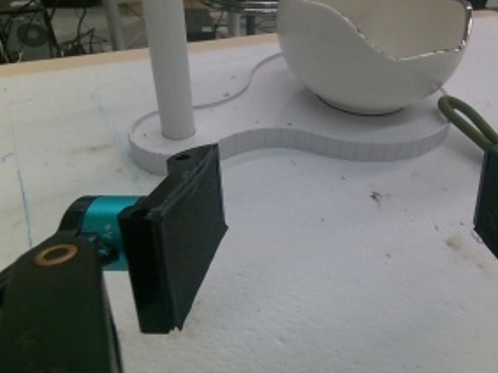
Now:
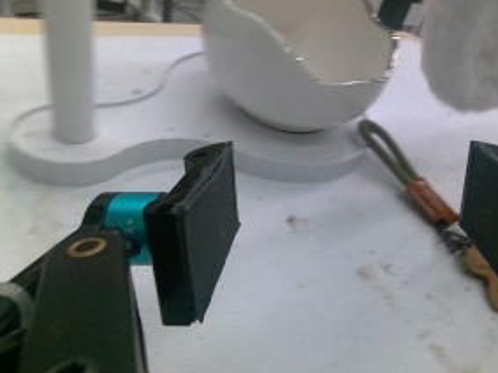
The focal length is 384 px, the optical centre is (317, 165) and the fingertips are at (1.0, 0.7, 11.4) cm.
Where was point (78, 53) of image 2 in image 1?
[177, 59]
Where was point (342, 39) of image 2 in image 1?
[413, 18]
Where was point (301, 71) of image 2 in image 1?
[371, 49]
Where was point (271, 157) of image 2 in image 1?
[352, 139]
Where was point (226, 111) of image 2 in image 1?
[306, 102]
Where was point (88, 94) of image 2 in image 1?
[186, 97]
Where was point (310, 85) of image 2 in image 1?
[382, 63]
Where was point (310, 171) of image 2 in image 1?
[392, 149]
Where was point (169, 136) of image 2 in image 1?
[256, 127]
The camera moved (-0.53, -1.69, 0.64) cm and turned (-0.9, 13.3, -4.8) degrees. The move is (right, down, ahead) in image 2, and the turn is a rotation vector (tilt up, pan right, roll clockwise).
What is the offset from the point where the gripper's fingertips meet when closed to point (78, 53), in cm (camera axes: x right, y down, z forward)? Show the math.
Match in image 1: (177, 59)
Lens distortion: small
Without the rotation = (177, 59) rotated by (0.9, -13.3, 4.8) degrees = (75, 22)
Parallax in y = 22 - 53 = -31 px
Pixels from centre = 22 - 165 = -143 px
Depth = (focal length × move down - pixels from centre × move ahead) / parallax = (384 × (-1.69) - (-143) × 0.64) / (-31) = (-648.96 - (-91.52)) / (-31) = -557.44 / (-31) = 18.0 cm
Right of the camera = (x - centre x) × depth / focal length = (78 - 317) × 18.0 / 384 = -11.2 cm
Down from the camera = (y - centre y) × depth / focal length = (53 - 165) × 18.0 / 384 = -5.2 cm
Offset = (right, down, depth) - fingertips = (-11.2, -5.2, 18.0) - (1.0, 0.7, 11.4) = (-12.2, -5.9, 6.6) cm
Would the fingertips close on that exact spot? no
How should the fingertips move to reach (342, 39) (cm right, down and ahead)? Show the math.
Match in image 1: (413, 18)
Lens distortion: small
Without the rotation = (413, 18) rotated by (0.9, -13.3, 4.8) degrees = (334, 21)
Parallax in y = 21 - 39 = -18 px
Pixels from centre = 21 - 165 = -144 px
Depth = (focal length × move down - pixels from centre × move ahead) / parallax = (384 × (-1.69) - (-144) × 0.64) / (-18) = (-648.96 - (-92.16)) / (-18) = -556.8 / (-18) = 30.9 cm
Right of the camera = (x - centre x) × depth / focal length = (342 - 317) × 30.9 / 384 = 2.0 cm
Down from the camera = (y - centre y) × depth / focal length = (39 - 165) × 30.9 / 384 = -10.1 cm
Offset = (right, down, depth) - fingertips = (2.0, -10.1, 30.9) - (1.0, 0.7, 11.4) = (1.0, -10.8, 19.5) cm
Would the fingertips close on that exact spot? no
